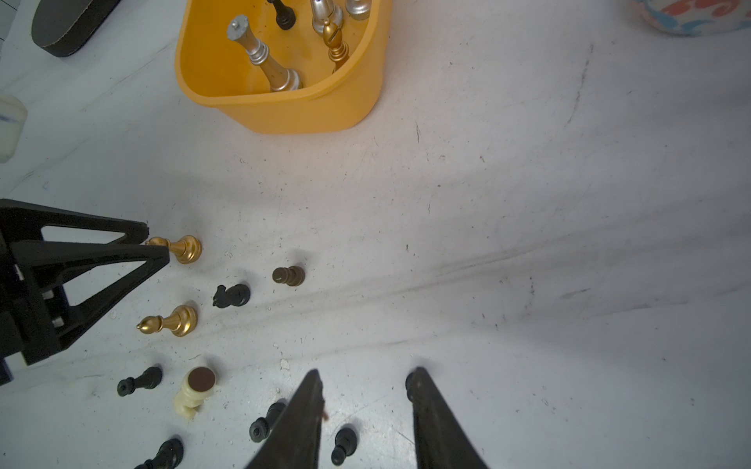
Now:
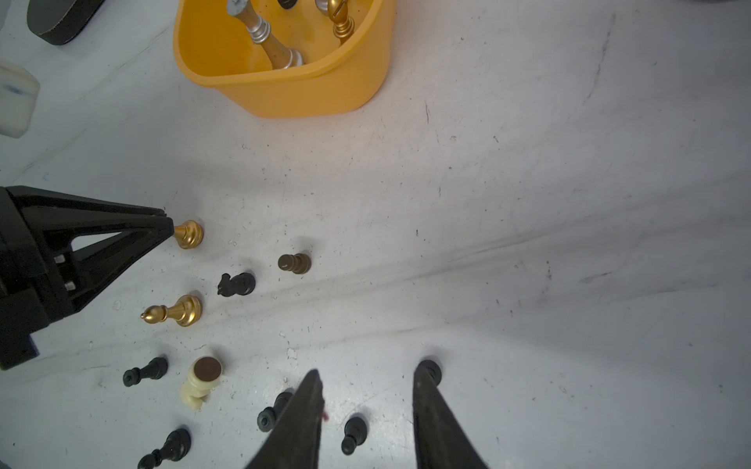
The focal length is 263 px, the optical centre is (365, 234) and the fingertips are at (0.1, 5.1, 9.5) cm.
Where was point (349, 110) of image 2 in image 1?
[343, 128]
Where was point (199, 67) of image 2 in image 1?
[199, 87]
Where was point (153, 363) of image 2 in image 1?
[147, 372]
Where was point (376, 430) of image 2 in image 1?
[366, 441]
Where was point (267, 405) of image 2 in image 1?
[259, 415]
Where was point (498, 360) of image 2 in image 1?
[484, 372]
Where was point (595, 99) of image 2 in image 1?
[575, 123]
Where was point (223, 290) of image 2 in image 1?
[219, 302]
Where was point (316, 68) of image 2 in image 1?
[313, 92]
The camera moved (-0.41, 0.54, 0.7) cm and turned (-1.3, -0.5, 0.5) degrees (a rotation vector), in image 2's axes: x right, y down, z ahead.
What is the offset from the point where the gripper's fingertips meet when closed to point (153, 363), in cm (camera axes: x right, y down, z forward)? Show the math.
Match in image 1: (147, 372)
Lens distortion: small
With the camera's turn undone = (147, 372) rotated by (1.3, 0.5, -0.5) degrees = (154, 365)
Shift in y = 365 - 363 = 2 px, too small to triangulate
Depth by eye: about 22.9 cm
Right of the camera: about -18.5 cm
Down from the camera: about 10.5 cm
From the fingertips = (right, down, depth) - fingertips = (-18.5, 10.5, 22.9) - (0.1, 5.1, 9.5) = (-18.6, 5.4, 13.4) cm
If I closed now, would that point be between the fingertips? no
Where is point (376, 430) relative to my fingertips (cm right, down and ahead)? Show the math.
Match in image 1: (366, 441)
Lens distortion: small
With the camera's turn undone = (366, 441) rotated by (1.3, 0.5, -0.5) degrees = (370, 431)
Shift in x = 370 - 376 = -6 px, too small to triangulate
Depth by eye: about 17.7 cm
Right of the camera: about 0.8 cm
Down from the camera: about 12.4 cm
From the fingertips = (right, down, depth) - fingertips = (0.8, 12.4, 17.7) - (0.1, 5.1, 9.5) = (0.7, 7.3, 8.2) cm
If I closed now, would that point be between the fingertips? no
